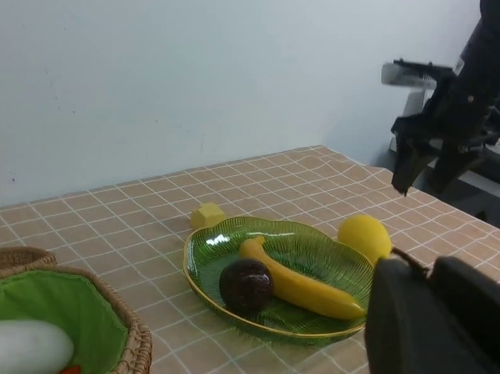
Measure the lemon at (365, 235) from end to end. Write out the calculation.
Real span ≈ 7.3 cm
Edges: (344, 221), (390, 251)
Span in the image = √((390 - 344)² + (251 - 221)²) = 55 px
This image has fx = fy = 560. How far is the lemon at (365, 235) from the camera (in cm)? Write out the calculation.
Distance = focal length × real span / span in the image = 560 × 7.3 / 55 = 74.3 cm
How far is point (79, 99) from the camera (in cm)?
87.8
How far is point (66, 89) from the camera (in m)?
0.858
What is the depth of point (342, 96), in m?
1.323
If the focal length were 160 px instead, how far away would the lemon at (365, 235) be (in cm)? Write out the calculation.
Distance = focal length × real span / span in the image = 160 × 7.3 / 55 = 21.2 cm
